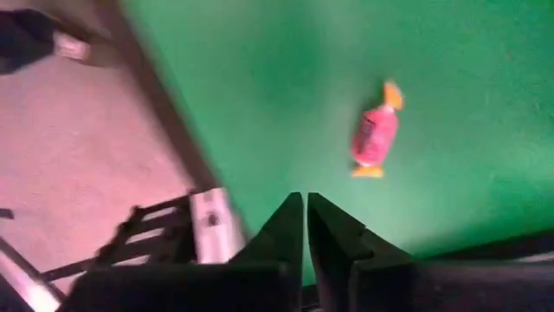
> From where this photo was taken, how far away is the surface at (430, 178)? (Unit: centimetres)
17.2 centimetres
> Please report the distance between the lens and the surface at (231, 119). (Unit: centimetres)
15.5 centimetres
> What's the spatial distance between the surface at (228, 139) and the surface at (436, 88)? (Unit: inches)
4.6 inches
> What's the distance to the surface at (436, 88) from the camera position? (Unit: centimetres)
14.7 centimetres
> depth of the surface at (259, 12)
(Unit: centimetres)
13.1 centimetres
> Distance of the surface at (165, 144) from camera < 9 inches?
Yes
